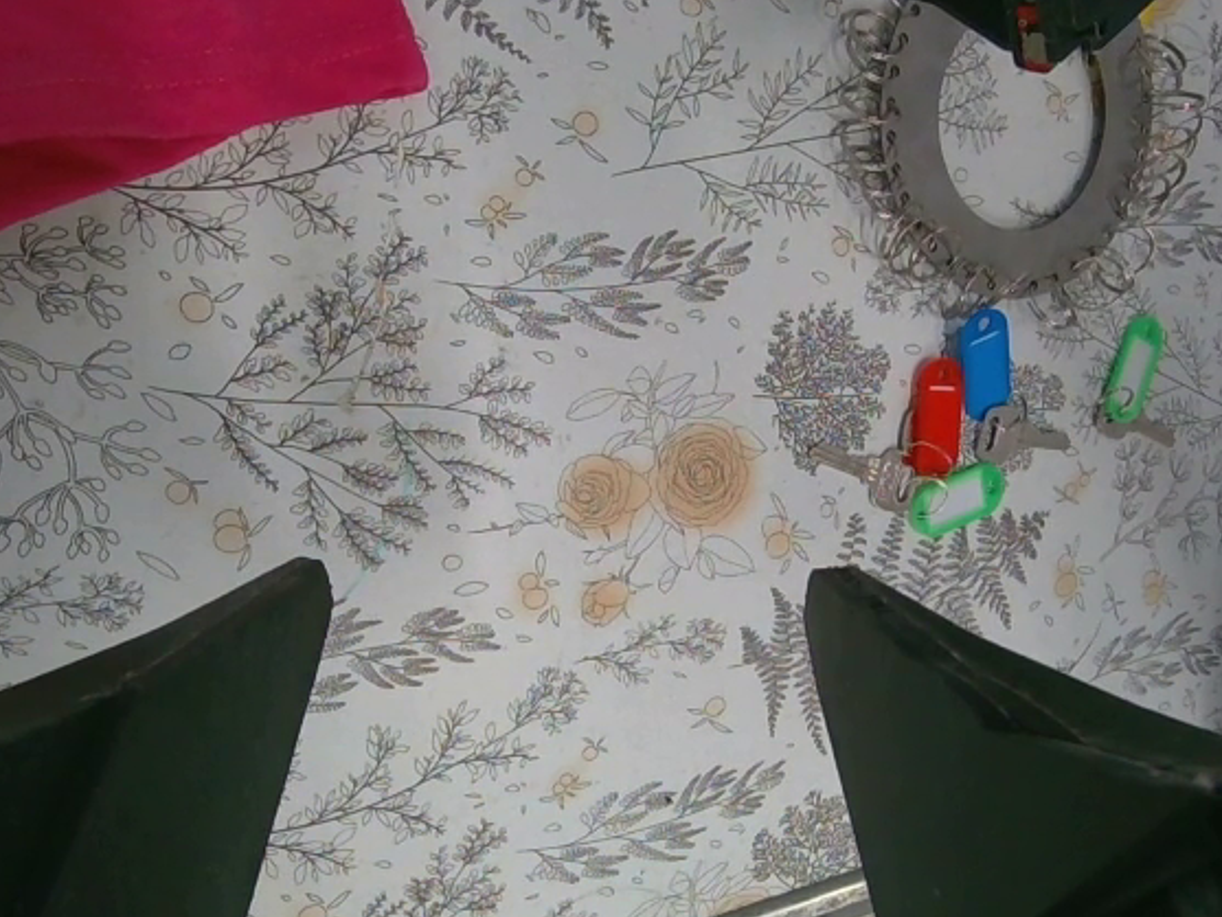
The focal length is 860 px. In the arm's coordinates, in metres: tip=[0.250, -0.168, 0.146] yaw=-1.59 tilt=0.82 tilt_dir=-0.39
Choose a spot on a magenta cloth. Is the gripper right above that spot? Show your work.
Magenta cloth: pixel (55, 69)
Where the gripper would land: (417, 482)
Offset right in the image ≈ -0.090 m
Offset up in the image ≈ 0.108 m
Image right, in the arm's axes = (cos(yaw), sin(yaw)) = (cos(-1.59), sin(-1.59)) = (-0.019, -1.000)
Image up, in the arm's axes = (-sin(yaw), cos(yaw)) = (1.000, -0.019)
Move = offset right * image right + offset up * image up = -0.090 * (-0.019, -1.000) + 0.108 * (1.000, -0.019) = (0.110, 0.088) m
Target = tip + move = (0.250, -0.168) + (0.110, 0.088) = (0.360, -0.080) m
Length of the move = sqrt(0.110^2 + 0.088^2) = 0.141 m
Lined up (within 0.02 m)? 0.141 >= 0.02, so no
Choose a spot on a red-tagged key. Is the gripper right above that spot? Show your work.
Red-tagged key: pixel (937, 406)
Where the gripper would land: (417, 482)
Offset right in the image ≈ 0.203 m
Offset up in the image ≈ 0.022 m
Image right, in the arm's axes = (cos(yaw), sin(yaw)) = (cos(-1.59), sin(-1.59)) = (-0.019, -1.000)
Image up, in the arm's axes = (-sin(yaw), cos(yaw)) = (1.000, -0.019)
Move = offset right * image right + offset up * image up = 0.203 * (-0.019, -1.000) + 0.022 * (1.000, -0.019) = (0.018, -0.203) m
Target = tip + move = (0.250, -0.168) + (0.018, -0.203) = (0.268, -0.371) m
Length of the move = sqrt(0.018^2 + (-0.203)^2) = 0.204 m
Lined up (within 0.02 m)? 0.204 >= 0.02, so no
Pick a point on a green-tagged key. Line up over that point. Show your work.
Green-tagged key: pixel (946, 505)
Where the gripper would land: (417, 482)
Offset right in the image ≈ 0.213 m
Offset up in the image ≈ -0.018 m
Image right, in the arm's axes = (cos(yaw), sin(yaw)) = (cos(-1.59), sin(-1.59)) = (-0.019, -1.000)
Image up, in the arm's axes = (-sin(yaw), cos(yaw)) = (1.000, -0.019)
Move = offset right * image right + offset up * image up = 0.213 * (-0.019, -1.000) + (-0.018) * (1.000, -0.019) = (-0.022, -0.213) m
Target = tip + move = (0.250, -0.168) + (-0.022, -0.213) = (0.228, -0.381) m
Length of the move = sqrt((-0.022)^2 + (-0.213)^2) = 0.214 m
Lined up already (within 0.02 m)? 0.214 >= 0.02, so no
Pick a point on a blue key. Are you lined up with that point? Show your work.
Blue key: pixel (986, 365)
Where the gripper would land: (417, 482)
Offset right in the image ≈ 0.225 m
Offset up in the image ≈ 0.038 m
Image right, in the arm's axes = (cos(yaw), sin(yaw)) = (cos(-1.59), sin(-1.59)) = (-0.019, -1.000)
Image up, in the arm's axes = (-sin(yaw), cos(yaw)) = (1.000, -0.019)
Move = offset right * image right + offset up * image up = 0.225 * (-0.019, -1.000) + 0.038 * (1.000, -0.019) = (0.034, -0.226) m
Target = tip + move = (0.250, -0.168) + (0.034, -0.226) = (0.284, -0.394) m
Length of the move = sqrt(0.034^2 + (-0.226)^2) = 0.229 m
Lined up (within 0.02 m)? 0.229 >= 0.02, so no
